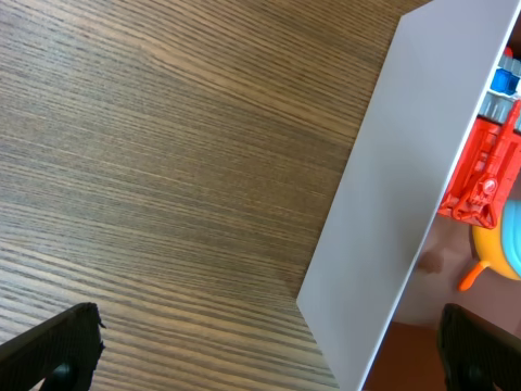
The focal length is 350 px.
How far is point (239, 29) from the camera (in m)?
0.20
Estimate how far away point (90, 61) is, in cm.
18.5
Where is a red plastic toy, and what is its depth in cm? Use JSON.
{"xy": [495, 150], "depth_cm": 15.5}
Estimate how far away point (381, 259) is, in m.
0.16
